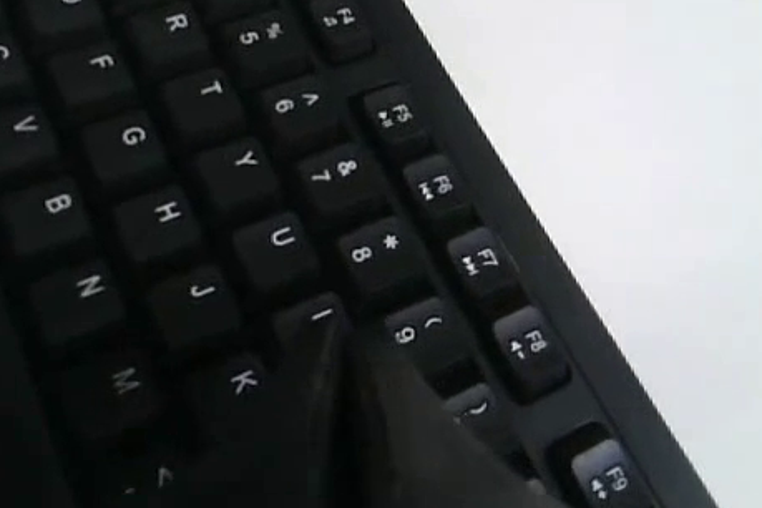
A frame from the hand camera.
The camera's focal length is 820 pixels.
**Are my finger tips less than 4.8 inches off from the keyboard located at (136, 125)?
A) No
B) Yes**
B

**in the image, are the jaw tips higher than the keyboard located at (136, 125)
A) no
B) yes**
A

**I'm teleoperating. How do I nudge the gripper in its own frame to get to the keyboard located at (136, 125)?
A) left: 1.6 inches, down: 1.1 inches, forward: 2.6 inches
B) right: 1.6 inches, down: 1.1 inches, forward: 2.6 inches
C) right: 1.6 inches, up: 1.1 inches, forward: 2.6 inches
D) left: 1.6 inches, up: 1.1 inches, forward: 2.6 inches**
D

